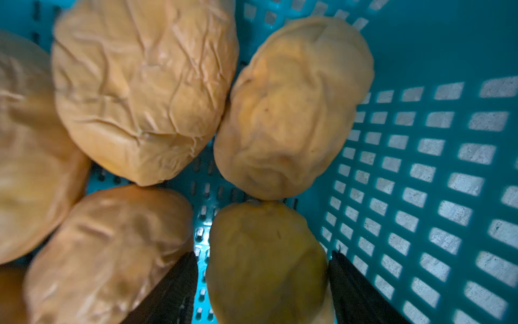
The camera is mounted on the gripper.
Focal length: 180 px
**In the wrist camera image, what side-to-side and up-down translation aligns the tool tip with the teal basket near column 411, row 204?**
right by 6.3 cm; up by 3.7 cm

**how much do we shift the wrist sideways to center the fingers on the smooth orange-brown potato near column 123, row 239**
left by 6.1 cm

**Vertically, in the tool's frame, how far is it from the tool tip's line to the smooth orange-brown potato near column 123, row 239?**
up by 2.5 cm

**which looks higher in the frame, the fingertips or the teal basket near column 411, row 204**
the teal basket near column 411, row 204

